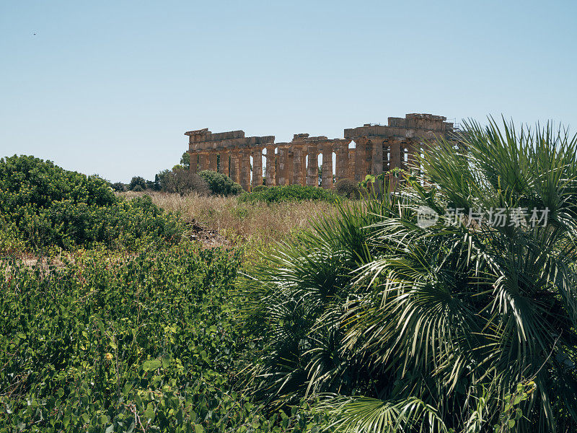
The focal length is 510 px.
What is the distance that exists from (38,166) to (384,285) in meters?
10.9

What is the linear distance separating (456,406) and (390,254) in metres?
1.12

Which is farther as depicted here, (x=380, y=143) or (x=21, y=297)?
(x=380, y=143)

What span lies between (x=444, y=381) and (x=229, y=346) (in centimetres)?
187

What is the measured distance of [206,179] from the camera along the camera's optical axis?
3506cm

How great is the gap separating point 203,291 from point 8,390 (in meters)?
2.70

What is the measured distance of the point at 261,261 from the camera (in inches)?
198

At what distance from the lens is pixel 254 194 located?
67.0 feet

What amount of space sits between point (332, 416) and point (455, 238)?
141cm

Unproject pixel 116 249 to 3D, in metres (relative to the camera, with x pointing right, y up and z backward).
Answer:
(-3.40, -0.65, -10.06)

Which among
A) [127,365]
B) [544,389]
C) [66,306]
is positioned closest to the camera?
[544,389]

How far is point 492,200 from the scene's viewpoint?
3270 millimetres

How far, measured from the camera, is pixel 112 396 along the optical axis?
3.34 meters

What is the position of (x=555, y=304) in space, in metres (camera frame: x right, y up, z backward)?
(1.79, -0.59, -3.42)

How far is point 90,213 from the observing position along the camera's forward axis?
35.2 ft

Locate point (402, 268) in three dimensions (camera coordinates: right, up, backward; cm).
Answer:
(79, -36, -352)

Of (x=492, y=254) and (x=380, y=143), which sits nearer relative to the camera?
(x=492, y=254)

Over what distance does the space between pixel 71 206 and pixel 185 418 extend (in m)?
9.18

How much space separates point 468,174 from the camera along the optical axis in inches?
137

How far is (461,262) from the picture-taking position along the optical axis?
347 centimetres

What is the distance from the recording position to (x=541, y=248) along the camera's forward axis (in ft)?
10.5

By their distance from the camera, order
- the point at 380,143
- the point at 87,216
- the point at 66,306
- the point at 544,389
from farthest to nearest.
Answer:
the point at 380,143 > the point at 87,216 > the point at 66,306 > the point at 544,389

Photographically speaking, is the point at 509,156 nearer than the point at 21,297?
Yes
